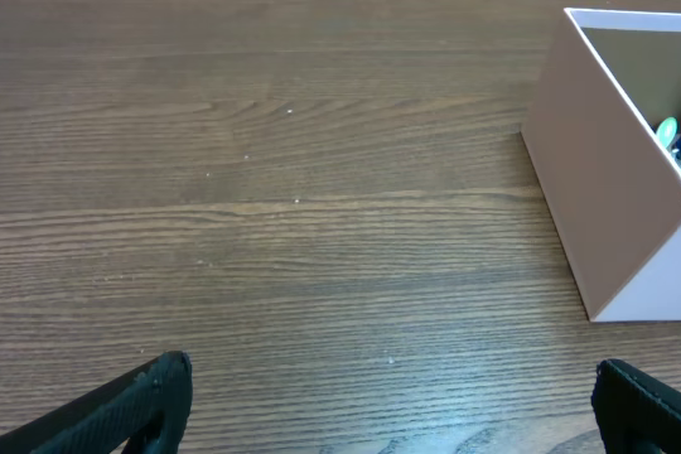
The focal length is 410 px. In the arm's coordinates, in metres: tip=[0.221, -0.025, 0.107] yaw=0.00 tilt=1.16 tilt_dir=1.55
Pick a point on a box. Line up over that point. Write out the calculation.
Box: at (679, 259)
Going straight down, the gripper lands: below the image
Error right in the image ≈ 0.138 m
Error up in the image ≈ 0.078 m
Image right, in the arm's axes = (cos(yaw), sin(yaw)) = (cos(0.00), sin(0.00)) = (1.000, 0.000)
Image up, in the arm's axes = (-sin(yaw), cos(yaw)) = (0.000, 1.000)
Move = error right * image right + error up * image up = 0.138 * (1.000, 0.000) + 0.078 * (0.000, 1.000) = (0.138, 0.078) m
Target = tip + move = (0.221, -0.025) + (0.138, 0.078) = (0.359, 0.053) m
Distance to move = sqrt(0.138^2 + 0.078^2) = 0.159 m
Lined up to begin with (within 0.02 m)? 0.159 >= 0.02, so no
